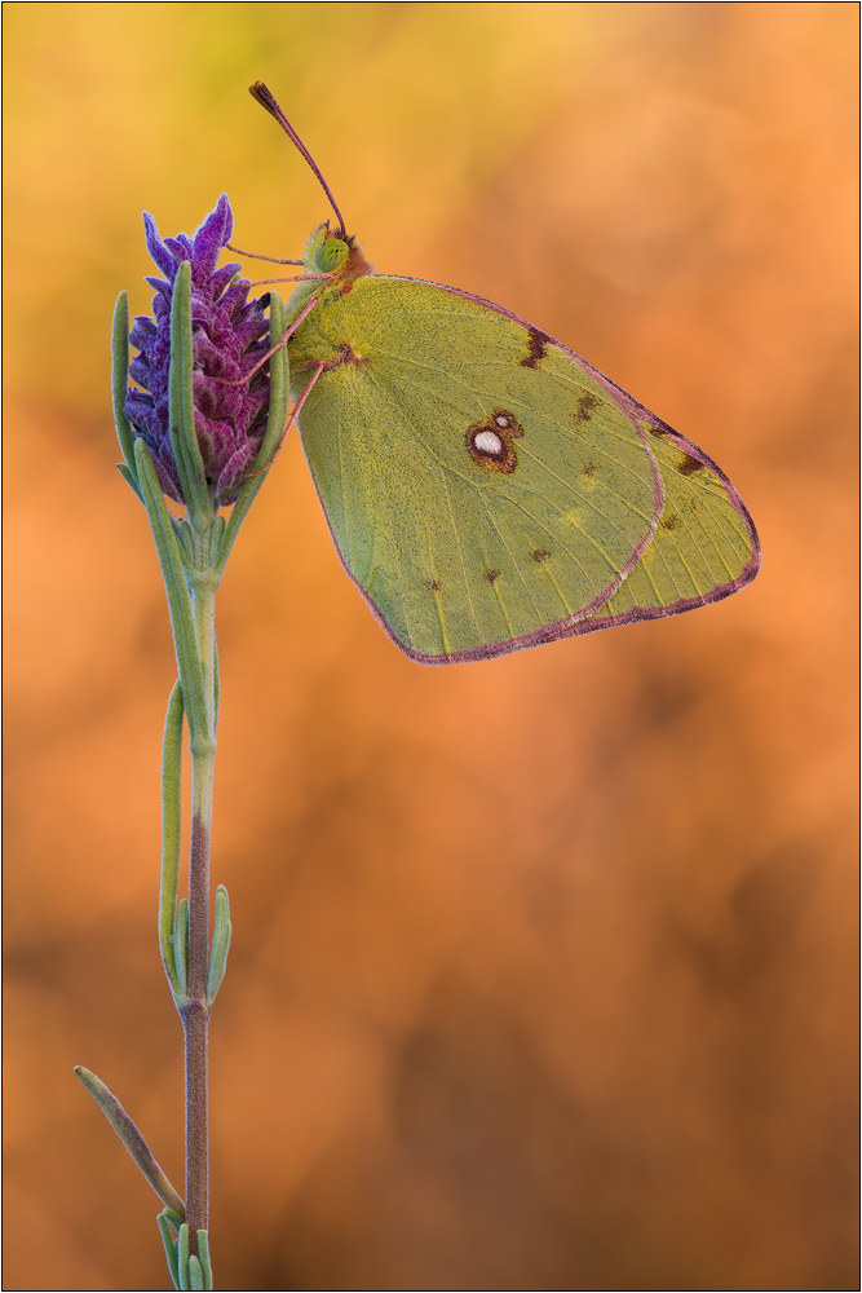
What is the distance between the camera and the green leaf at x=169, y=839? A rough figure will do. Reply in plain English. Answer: The green leaf at x=169, y=839 sits about 58 mm away.
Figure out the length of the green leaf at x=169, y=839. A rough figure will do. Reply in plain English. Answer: 16 mm.
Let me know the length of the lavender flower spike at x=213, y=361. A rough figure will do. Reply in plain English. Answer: I'd guess 15 mm.
